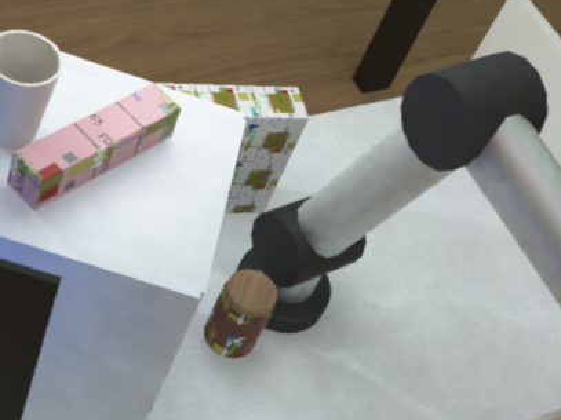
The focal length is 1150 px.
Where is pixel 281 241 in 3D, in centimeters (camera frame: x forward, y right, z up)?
(141.7, 0.2, -3.9)

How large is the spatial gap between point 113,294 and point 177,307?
0.06 metres

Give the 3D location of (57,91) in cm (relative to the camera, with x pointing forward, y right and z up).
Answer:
(117.5, -22.7, 12.1)

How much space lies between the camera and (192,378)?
4.698ft

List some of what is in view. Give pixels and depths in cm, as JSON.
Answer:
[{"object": "cup", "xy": [14, 99], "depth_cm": 105.1}, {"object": "box", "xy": [93, 146], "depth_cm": 108.5}, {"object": "jar", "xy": [240, 313], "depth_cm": 139.3}]

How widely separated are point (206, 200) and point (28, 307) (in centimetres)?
31.8

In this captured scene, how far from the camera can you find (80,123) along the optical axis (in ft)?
3.60

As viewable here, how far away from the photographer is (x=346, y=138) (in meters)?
1.79

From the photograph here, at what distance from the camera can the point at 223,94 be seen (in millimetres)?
1473

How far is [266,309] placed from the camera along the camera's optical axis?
4.576ft

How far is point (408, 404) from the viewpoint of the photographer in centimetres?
151.0

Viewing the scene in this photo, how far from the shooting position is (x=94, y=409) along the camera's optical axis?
48.83 inches

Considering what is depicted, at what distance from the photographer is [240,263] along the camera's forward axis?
152.8cm
